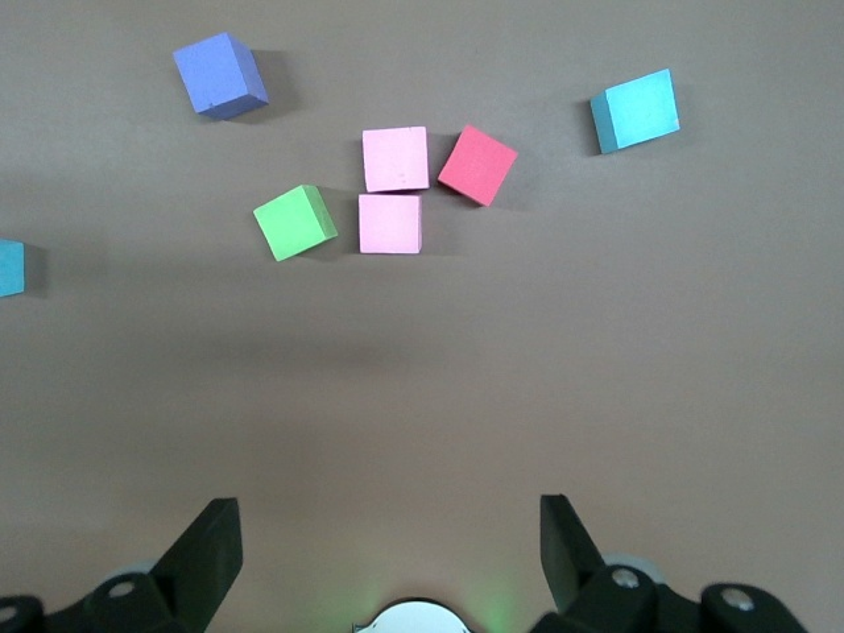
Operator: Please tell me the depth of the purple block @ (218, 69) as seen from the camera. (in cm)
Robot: 49.8 centimetres
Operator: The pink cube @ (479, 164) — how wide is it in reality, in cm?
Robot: 5.8 centimetres
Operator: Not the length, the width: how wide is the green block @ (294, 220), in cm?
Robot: 7.1 centimetres
